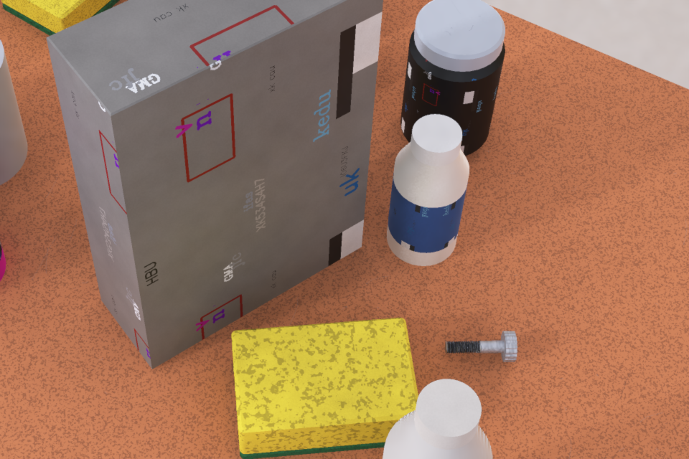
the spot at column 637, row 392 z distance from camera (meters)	0.78
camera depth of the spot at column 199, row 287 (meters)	0.75
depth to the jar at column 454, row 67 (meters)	0.81
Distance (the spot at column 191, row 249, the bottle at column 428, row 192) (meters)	0.15
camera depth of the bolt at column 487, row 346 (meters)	0.78
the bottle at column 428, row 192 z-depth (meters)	0.77
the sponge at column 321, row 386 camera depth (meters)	0.73
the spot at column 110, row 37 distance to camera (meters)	0.62
